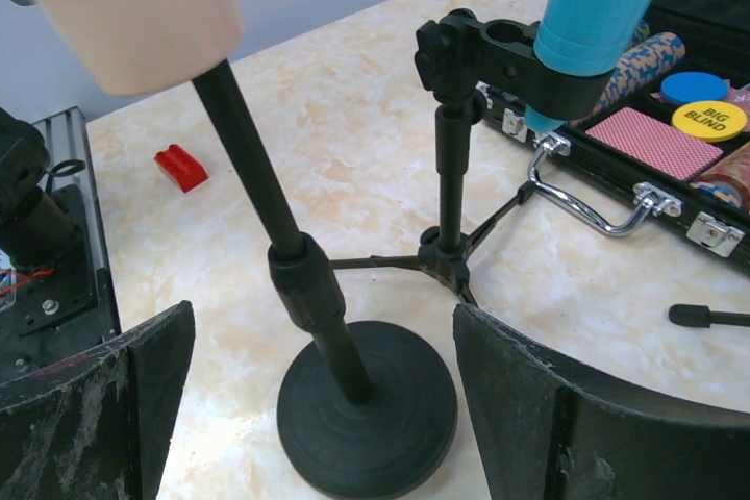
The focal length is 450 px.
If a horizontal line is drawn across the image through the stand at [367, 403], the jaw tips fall above it.
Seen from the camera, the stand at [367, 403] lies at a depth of 0.28 m.
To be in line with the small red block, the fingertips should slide 0.16 m left.
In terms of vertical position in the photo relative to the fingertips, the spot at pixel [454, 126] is further up.
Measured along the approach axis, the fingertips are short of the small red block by 0.30 m.
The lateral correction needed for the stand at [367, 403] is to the right.
